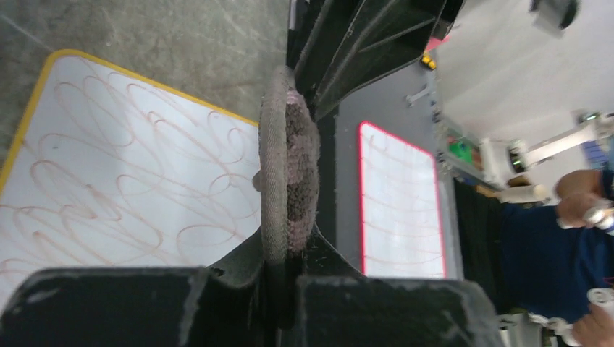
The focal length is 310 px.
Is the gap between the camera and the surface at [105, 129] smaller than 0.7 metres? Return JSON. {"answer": true}
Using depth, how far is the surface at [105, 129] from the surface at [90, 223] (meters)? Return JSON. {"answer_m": 0.101}
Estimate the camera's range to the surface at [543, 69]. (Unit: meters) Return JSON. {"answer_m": 1.415}
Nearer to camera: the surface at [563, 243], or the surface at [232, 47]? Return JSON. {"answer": "surface at [232, 47]"}
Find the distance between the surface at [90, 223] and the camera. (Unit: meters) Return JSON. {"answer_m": 0.309}
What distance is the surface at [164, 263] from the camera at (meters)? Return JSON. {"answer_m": 0.346}
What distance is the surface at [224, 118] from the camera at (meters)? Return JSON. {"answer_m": 0.434}
